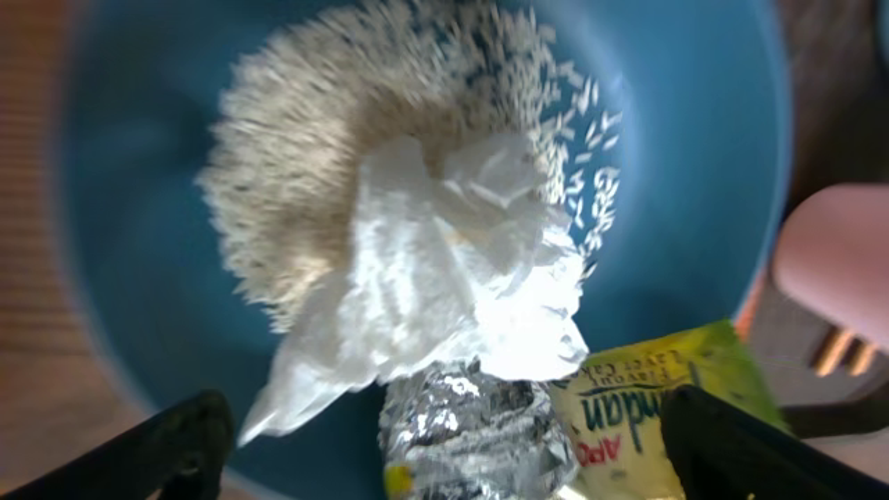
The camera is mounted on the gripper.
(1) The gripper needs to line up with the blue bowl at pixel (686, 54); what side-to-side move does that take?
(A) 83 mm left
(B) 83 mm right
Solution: B
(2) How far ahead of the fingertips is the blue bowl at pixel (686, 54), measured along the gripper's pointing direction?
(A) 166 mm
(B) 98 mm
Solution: B
